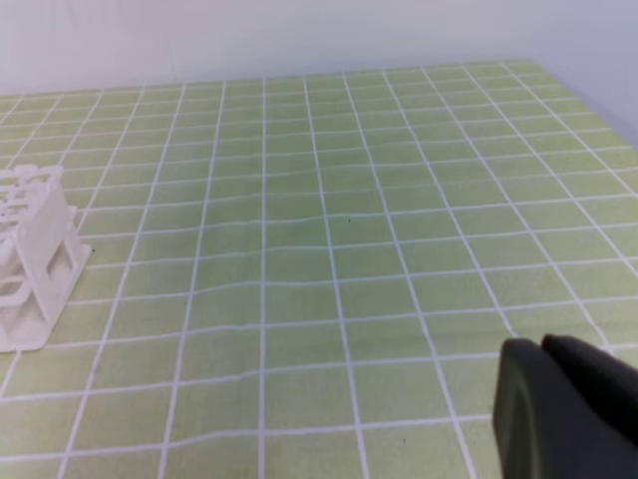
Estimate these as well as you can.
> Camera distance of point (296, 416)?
30.2 cm.
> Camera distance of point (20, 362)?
34.4 cm.
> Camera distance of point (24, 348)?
34.6 cm.
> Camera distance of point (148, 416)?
30.6 cm.
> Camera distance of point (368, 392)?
31.3 cm.
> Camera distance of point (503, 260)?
40.5 cm.
